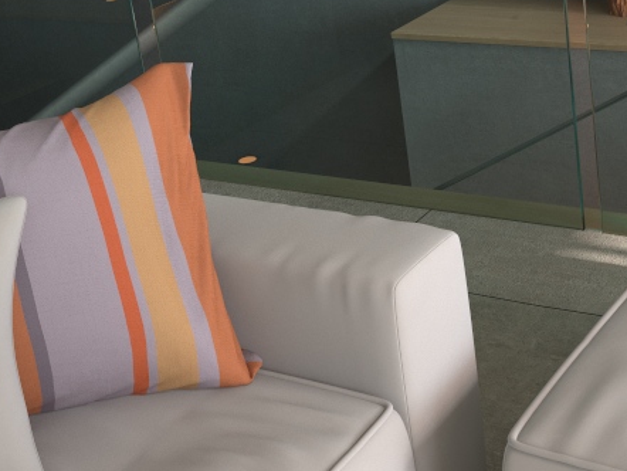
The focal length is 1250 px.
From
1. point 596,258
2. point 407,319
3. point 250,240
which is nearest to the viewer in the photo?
point 407,319

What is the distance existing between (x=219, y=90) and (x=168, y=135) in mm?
1781

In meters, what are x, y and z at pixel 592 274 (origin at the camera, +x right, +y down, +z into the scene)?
(0.65, 0.09, 2.91)

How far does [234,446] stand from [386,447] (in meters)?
0.21

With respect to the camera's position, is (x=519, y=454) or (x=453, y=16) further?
(x=453, y=16)

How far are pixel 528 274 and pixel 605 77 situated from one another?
50cm

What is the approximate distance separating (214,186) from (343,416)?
204 cm

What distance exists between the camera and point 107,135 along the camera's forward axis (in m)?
1.85

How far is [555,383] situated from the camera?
180 centimetres

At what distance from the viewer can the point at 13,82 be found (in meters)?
3.37

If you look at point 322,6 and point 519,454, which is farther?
point 322,6

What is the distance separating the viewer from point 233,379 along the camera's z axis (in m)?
1.89

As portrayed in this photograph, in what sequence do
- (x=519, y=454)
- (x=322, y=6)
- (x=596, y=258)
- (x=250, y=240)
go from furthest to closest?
(x=322, y=6), (x=596, y=258), (x=250, y=240), (x=519, y=454)

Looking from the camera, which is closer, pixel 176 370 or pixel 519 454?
pixel 519 454

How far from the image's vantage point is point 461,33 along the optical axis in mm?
3088

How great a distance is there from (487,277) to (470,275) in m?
0.04

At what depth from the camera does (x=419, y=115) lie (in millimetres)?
3275

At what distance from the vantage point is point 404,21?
3174 mm

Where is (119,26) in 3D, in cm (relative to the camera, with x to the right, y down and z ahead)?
(-56, -61, 365)

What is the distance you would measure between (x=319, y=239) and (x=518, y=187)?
1.37 meters

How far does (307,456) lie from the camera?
5.67 ft

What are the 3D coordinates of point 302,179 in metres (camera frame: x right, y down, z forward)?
(-0.03, -0.16, 3.61)

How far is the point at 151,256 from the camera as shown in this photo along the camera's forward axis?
184cm
